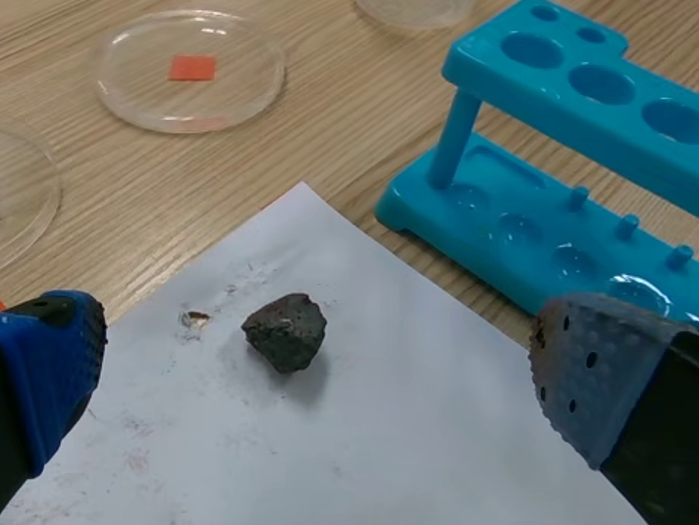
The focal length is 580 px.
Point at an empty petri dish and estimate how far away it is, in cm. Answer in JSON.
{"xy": [191, 68], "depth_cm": 27.9}
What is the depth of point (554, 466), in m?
0.175
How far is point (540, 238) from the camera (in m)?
0.209
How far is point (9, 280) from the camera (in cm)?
20.8
